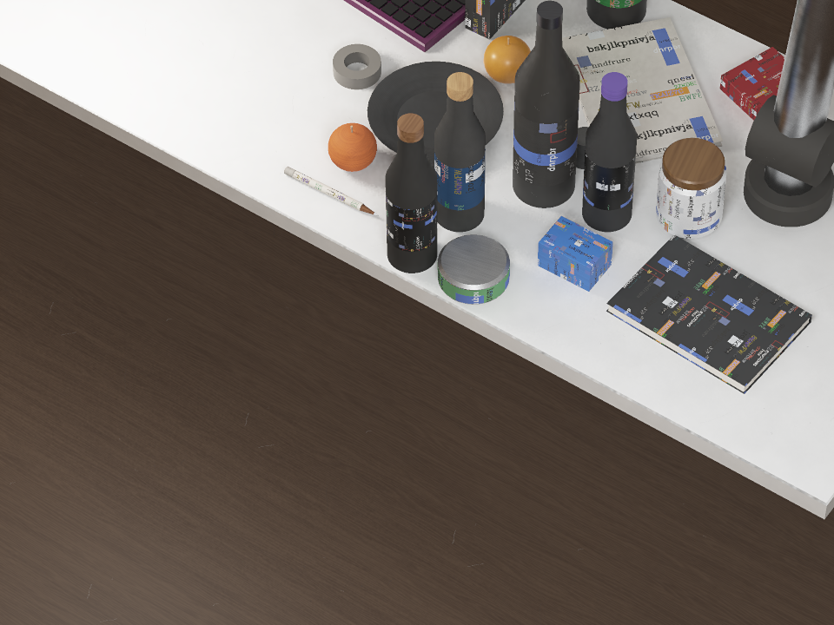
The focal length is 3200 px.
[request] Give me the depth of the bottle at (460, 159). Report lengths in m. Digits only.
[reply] 3.73
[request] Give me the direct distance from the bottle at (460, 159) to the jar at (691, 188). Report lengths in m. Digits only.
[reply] 0.27
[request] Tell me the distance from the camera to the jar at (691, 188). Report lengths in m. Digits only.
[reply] 3.75
